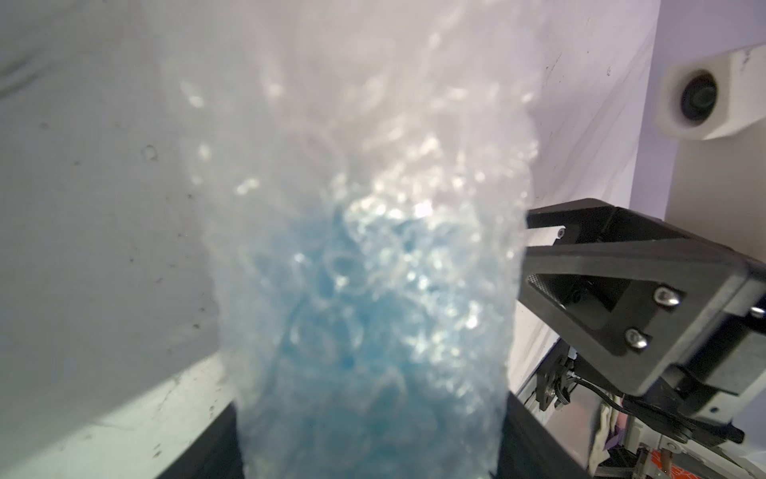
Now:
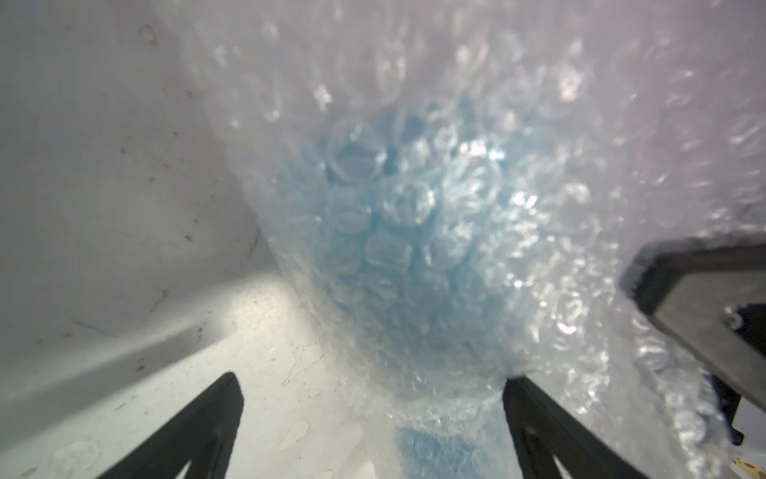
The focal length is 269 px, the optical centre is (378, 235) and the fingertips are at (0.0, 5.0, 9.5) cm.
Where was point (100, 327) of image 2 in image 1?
[118, 423]
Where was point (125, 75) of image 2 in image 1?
[131, 192]
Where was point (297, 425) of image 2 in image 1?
out of view
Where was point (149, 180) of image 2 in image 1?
[155, 282]
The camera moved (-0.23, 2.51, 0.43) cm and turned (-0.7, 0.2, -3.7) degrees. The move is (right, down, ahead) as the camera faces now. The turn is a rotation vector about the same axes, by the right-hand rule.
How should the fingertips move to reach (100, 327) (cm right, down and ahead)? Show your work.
Match in image 1: (118, 423)
Lens distortion: small, but non-square pixels can throw off triangulation
Depth ≈ 8.8 cm
Right of the camera ≈ -9.2 cm
Down from the camera ≈ 2.8 cm
From the fingertips = (right, down, depth) − fingertips = (-9.2, 2.8, 8.8) − (0.0, 5.0, 9.5) = (-9.2, -2.2, -0.7) cm
If I closed now, would that point be between the fingertips? no
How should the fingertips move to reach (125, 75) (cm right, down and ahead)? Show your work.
Match in image 1: (131, 192)
Lens distortion: small
Without the rotation = (131, 192) rotated by (0.7, -0.2, 3.7) degrees = (132, 172)
Disparity in y = 172 − 75 = 97 px
Pixels from centre = 172 − 235 = -63 px
Depth = (focal length × move down − pixels from centre × move ahead) ÷ disparity = (269 × 2.51 − (-63) × 0.43) ÷ 97 = (675.19 − (-27.09)) ÷ 97 = 702.28 ÷ 97 = 7.2 cm
Right of the camera ≈ -6.8 cm
Down from the camera ≈ -4.1 cm
From the fingertips = (right, down, depth) − fingertips = (-6.8, -4.1, 7.2) − (0.0, 5.0, 9.5) = (-6.8, -9.1, -2.3) cm
If I closed now, would that point be between the fingertips? no
